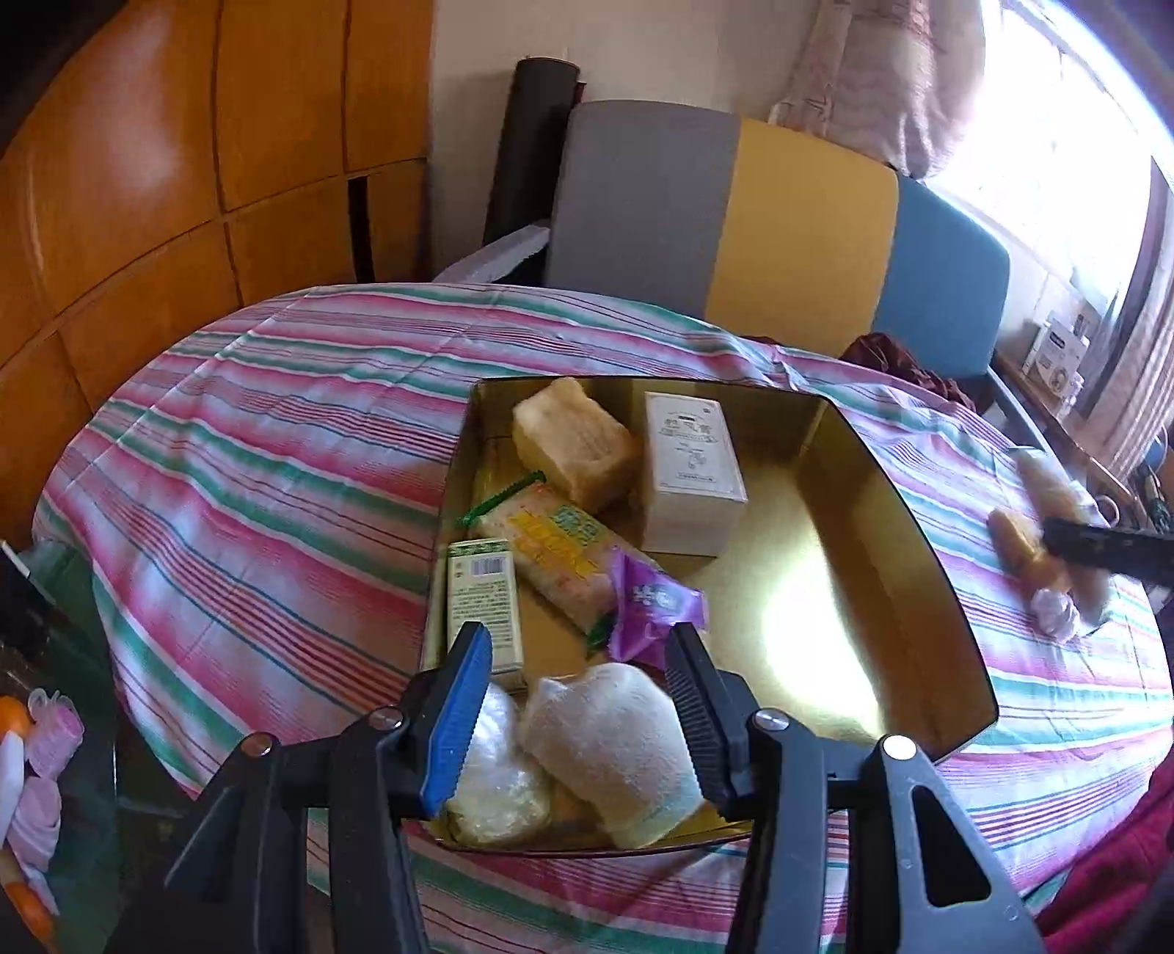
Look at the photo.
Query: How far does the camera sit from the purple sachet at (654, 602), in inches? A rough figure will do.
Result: Estimated at 7 inches.
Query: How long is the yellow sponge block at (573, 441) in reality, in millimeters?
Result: Looks like 86 millimeters.
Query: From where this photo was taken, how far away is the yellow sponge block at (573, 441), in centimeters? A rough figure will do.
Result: 26 centimeters from the camera.
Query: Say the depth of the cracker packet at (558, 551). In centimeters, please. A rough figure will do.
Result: The depth is 23 centimeters.
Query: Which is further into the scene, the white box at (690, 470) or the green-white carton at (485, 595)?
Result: The white box.
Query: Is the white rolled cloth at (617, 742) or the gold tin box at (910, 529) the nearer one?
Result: the white rolled cloth
